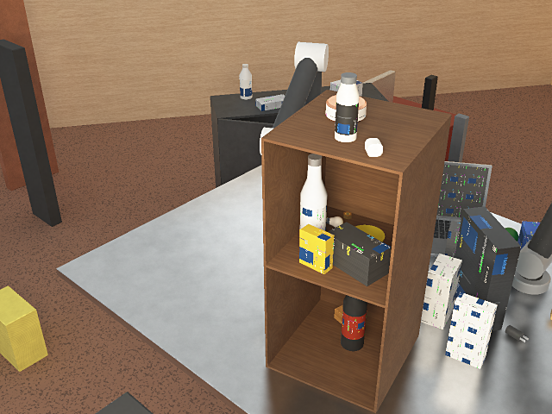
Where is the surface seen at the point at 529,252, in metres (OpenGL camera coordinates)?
(0.707, -0.127, -1.795)

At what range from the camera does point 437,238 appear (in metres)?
2.069

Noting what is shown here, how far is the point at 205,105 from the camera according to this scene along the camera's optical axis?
520.8cm

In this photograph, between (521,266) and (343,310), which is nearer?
(343,310)

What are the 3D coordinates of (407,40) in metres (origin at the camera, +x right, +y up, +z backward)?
(1.081, 1.365, -5.282)

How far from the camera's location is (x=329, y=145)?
49.20 inches

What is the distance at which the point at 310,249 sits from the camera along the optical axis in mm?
1407

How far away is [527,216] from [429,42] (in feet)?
6.647

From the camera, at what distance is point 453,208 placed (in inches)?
84.69

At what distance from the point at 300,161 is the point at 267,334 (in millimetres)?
428

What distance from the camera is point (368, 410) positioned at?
149.1 centimetres

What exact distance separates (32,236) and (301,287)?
100.51 inches

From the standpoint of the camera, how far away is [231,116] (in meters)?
3.074

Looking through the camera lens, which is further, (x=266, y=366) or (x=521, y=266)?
(x=521, y=266)

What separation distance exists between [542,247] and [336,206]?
60.8 cm

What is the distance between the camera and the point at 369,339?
168.4 cm

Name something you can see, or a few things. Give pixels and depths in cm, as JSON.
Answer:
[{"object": "charger", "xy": [373, 147], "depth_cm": 119.3}]

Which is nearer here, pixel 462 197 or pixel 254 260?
pixel 254 260
